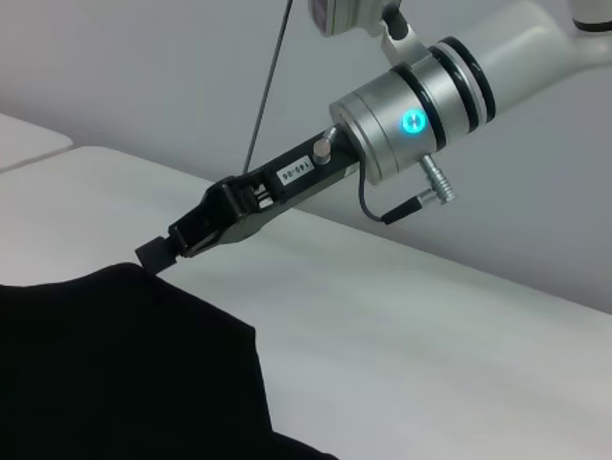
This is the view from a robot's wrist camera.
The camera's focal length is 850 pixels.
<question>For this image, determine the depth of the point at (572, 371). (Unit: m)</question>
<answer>Along the camera's viewing axis, the point at (572, 371) is 0.627 m out.</answer>
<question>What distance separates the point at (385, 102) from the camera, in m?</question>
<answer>The distance between the lens and the point at (385, 102) is 0.481 m.</answer>
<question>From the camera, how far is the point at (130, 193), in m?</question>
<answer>The camera is separated from the point at (130, 193) by 0.735 m.</answer>
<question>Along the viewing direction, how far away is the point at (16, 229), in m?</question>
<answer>The point at (16, 229) sits 0.593 m from the camera.</answer>
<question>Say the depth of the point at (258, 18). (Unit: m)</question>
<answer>The scene depth at the point at (258, 18) is 0.814 m.</answer>
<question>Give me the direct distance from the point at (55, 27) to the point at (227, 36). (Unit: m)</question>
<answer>distance from the point at (55, 27) to the point at (227, 36) is roughly 0.182 m</answer>
